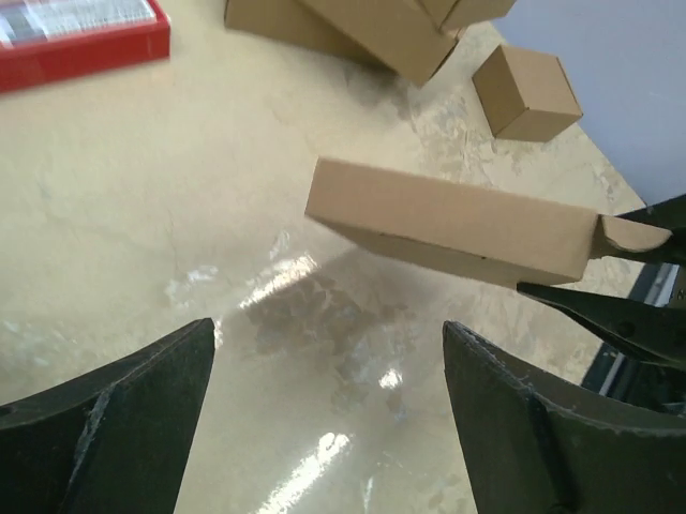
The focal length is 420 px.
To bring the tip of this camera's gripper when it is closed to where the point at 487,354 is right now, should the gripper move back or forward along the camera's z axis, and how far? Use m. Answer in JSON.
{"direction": "back", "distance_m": 0.042}

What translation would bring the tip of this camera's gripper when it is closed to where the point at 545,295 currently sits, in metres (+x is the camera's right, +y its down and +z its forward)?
(0.121, -0.004, 0.091)

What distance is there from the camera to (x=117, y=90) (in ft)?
1.224

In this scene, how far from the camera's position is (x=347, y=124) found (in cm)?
46.8

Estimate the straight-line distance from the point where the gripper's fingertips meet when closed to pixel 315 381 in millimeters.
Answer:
220

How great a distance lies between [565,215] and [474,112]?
43.5 cm

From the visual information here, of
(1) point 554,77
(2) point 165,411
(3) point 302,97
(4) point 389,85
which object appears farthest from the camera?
(1) point 554,77

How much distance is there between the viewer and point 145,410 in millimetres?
96

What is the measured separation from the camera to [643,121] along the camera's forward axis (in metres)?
0.644

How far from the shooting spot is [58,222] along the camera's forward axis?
1.039 ft

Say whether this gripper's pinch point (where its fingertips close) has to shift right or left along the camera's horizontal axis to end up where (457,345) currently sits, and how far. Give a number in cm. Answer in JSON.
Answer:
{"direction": "right", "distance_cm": 4.1}

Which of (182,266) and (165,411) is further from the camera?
(182,266)

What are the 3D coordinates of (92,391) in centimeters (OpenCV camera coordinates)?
(-5.2, 2.6, 8.3)

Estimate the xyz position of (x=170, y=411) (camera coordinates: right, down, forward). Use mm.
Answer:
(-48, 40, 110)

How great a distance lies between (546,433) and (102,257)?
0.338 metres

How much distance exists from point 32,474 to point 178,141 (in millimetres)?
364

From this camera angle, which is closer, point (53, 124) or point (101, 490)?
point (101, 490)

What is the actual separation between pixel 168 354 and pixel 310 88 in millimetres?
417

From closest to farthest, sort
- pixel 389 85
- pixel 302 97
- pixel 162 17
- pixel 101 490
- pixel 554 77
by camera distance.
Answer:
pixel 101 490 → pixel 162 17 → pixel 302 97 → pixel 389 85 → pixel 554 77

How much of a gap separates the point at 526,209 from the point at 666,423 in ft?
0.429

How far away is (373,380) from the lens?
37.4cm

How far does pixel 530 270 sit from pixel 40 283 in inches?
12.78

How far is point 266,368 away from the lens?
341mm

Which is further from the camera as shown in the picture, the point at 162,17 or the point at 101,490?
the point at 162,17

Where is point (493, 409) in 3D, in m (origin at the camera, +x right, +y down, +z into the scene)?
(0.033, 0.035, 0.096)

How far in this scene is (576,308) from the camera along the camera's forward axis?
0.724 feet

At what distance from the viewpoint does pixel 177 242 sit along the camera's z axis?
0.348 m
